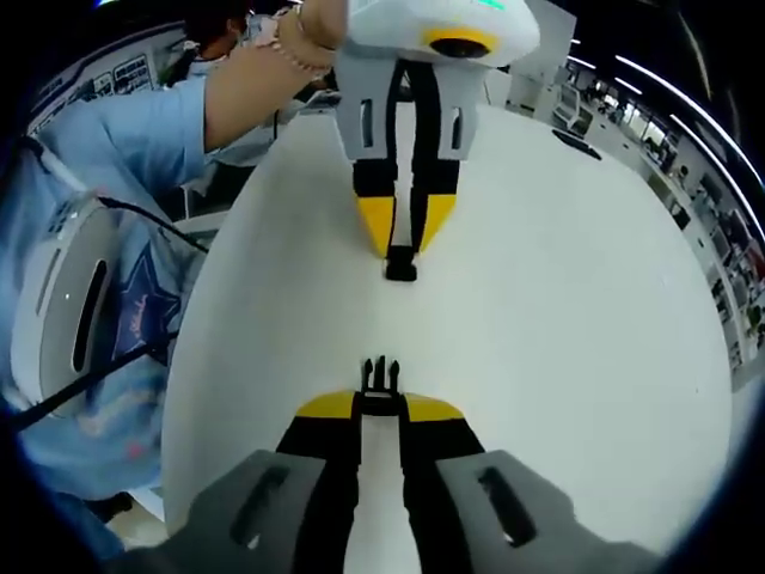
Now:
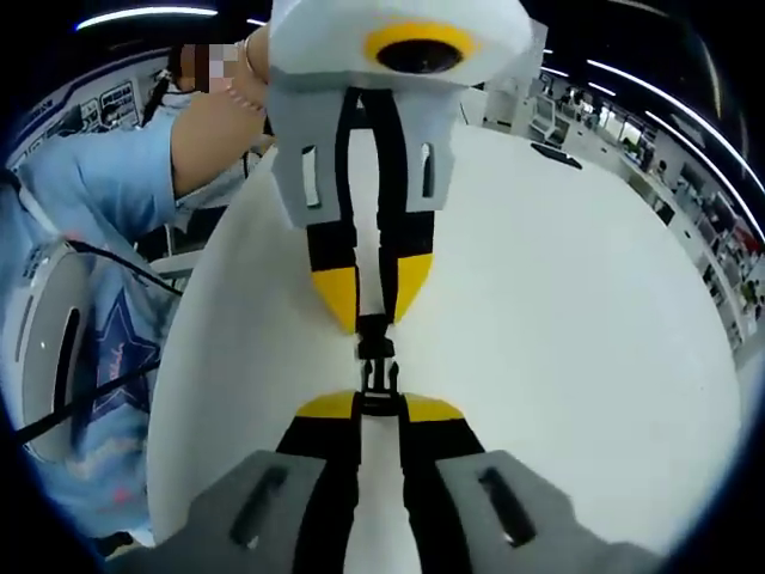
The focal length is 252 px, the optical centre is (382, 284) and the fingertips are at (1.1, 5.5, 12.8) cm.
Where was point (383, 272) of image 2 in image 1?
[412, 208]
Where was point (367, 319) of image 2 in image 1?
[396, 248]
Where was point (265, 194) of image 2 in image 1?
[305, 144]
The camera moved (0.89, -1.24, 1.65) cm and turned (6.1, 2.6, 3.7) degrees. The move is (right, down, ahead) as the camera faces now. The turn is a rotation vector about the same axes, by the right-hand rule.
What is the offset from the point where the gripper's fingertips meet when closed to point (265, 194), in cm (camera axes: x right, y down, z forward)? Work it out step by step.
Match in image 1: (305, 144)
Lens distortion: too large to triangulate
Depth ~ 25.2 cm
Right of the camera ~ -13.3 cm
Down from the camera ~ -10.3 cm
Offset = (right, down, depth) - fingertips = (-13.3, -10.3, 25.2) - (1.1, 5.5, 12.8) = (-14.4, -15.8, 12.4) cm
Between the fingers? no
